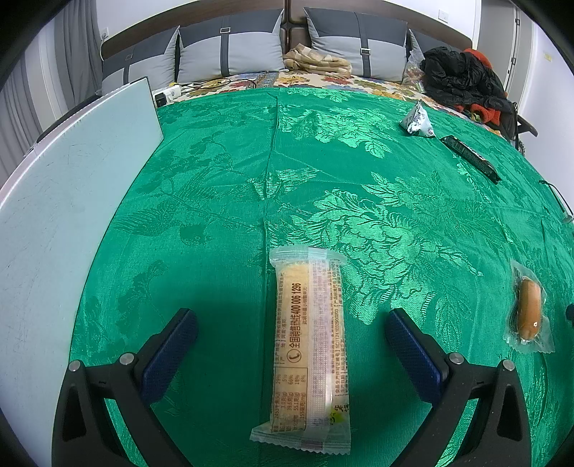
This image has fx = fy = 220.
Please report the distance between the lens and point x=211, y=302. About 4.5 inches.
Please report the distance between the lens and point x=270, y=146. About 8.6 inches.
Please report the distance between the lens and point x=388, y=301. About 4.4 inches.
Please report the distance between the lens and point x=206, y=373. About 3.5 inches.
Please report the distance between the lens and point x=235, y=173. About 7.5 inches.
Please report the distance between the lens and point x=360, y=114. About 11.5 inches.
